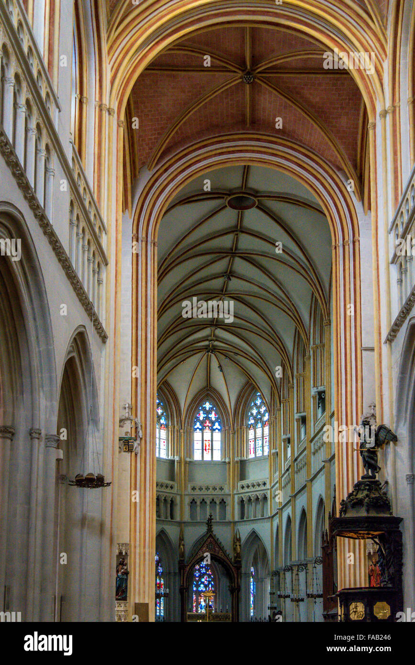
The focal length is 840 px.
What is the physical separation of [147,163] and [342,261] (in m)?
6.06

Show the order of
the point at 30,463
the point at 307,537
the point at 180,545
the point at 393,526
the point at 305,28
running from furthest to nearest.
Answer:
the point at 180,545, the point at 307,537, the point at 305,28, the point at 393,526, the point at 30,463

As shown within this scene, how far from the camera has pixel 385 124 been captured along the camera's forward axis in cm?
1719

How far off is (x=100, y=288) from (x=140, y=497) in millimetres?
8009

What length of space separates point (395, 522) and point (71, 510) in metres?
5.78

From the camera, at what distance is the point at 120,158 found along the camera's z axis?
18.0 metres

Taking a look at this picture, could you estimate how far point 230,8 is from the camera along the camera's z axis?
18875 mm

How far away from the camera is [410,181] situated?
14914 millimetres

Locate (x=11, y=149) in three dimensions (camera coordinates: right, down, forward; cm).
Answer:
(-214, -199, 921)

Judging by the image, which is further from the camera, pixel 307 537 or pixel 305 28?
pixel 307 537

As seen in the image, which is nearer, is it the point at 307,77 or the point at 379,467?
the point at 379,467

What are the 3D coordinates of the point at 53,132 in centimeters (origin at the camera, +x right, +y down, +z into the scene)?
(-216, -281, 1184)

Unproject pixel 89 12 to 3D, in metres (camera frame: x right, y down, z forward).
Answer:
(-2.31, -6.27, 16.53)

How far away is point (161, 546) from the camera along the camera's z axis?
40688mm

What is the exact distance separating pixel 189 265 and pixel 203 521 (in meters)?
16.1

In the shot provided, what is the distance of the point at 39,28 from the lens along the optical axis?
11891 millimetres

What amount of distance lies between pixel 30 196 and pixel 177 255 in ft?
60.7

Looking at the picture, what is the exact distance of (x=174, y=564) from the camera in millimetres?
40219

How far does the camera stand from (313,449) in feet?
102

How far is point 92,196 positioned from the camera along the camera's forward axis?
15.2 metres

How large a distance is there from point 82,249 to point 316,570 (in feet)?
65.6

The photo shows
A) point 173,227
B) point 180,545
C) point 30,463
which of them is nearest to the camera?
point 30,463

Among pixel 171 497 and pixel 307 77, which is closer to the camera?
pixel 307 77
